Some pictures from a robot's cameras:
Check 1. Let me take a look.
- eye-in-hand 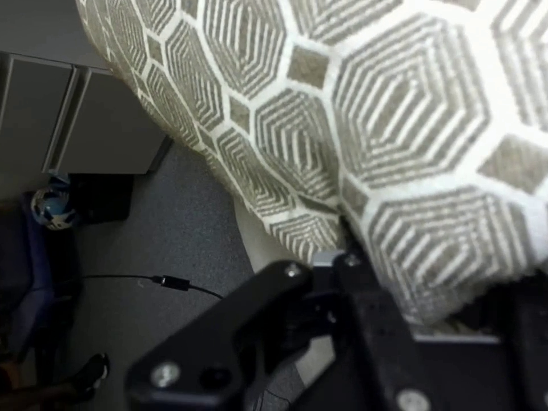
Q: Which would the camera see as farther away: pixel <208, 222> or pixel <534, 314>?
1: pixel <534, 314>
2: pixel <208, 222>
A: 2: pixel <208, 222>
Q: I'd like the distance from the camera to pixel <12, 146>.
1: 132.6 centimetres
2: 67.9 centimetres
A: 1: 132.6 centimetres
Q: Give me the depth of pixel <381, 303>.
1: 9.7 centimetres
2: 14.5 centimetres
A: 1: 9.7 centimetres
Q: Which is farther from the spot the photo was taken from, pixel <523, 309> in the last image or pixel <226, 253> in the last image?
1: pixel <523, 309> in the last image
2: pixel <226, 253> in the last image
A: 2: pixel <226, 253> in the last image
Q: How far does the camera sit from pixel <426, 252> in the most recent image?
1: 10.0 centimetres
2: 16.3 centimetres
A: 1: 10.0 centimetres
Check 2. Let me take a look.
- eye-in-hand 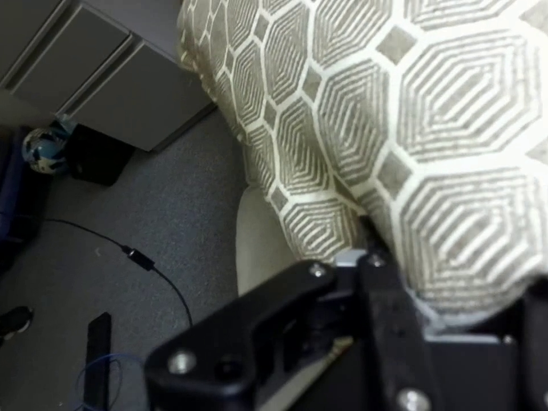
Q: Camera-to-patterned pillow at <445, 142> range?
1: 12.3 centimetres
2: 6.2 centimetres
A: 1: 12.3 centimetres
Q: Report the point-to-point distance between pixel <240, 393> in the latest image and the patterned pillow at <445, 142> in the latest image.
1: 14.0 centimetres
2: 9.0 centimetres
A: 2: 9.0 centimetres
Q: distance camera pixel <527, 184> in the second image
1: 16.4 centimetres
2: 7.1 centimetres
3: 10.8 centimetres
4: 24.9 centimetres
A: 3: 10.8 centimetres
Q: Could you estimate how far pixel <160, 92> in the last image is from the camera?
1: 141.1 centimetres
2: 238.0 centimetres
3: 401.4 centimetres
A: 1: 141.1 centimetres
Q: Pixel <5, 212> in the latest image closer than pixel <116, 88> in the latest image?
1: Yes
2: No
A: 2: No
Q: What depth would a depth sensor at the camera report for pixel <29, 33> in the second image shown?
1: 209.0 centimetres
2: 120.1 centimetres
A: 2: 120.1 centimetres
